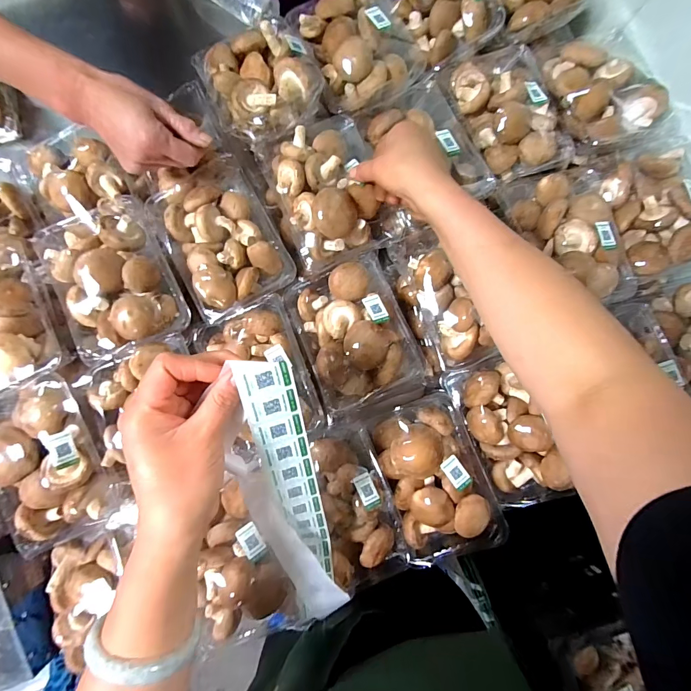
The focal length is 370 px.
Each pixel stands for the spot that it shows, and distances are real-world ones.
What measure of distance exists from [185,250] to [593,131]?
1.663 ft

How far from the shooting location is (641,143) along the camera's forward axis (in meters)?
0.48

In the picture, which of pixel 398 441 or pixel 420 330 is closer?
pixel 398 441

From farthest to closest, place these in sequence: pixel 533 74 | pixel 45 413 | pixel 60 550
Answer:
pixel 533 74
pixel 60 550
pixel 45 413

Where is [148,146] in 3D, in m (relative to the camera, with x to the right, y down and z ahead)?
(-0.199, -0.201, 0.379)

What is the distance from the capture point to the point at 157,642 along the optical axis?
23.9 centimetres

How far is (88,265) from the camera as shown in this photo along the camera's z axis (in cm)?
39.5

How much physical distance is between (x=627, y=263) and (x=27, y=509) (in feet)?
2.38

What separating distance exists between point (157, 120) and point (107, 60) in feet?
1.16

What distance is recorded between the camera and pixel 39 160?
1.614 feet

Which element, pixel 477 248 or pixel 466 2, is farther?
pixel 466 2

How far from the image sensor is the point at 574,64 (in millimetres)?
469

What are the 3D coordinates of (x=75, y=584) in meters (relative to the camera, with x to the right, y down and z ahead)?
(-0.281, 0.249, 0.390)

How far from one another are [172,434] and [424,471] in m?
0.27

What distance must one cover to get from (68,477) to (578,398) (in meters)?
0.48

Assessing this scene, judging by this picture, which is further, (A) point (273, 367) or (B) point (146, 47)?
(B) point (146, 47)

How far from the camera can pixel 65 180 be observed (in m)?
0.47

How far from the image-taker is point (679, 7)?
16.21 inches

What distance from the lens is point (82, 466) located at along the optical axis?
38.5 cm

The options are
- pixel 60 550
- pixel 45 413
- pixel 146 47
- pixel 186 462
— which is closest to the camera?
pixel 186 462

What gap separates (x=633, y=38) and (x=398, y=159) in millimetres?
387

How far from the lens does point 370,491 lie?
0.41 metres

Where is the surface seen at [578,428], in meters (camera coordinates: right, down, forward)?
(0.169, 0.060, 0.272)
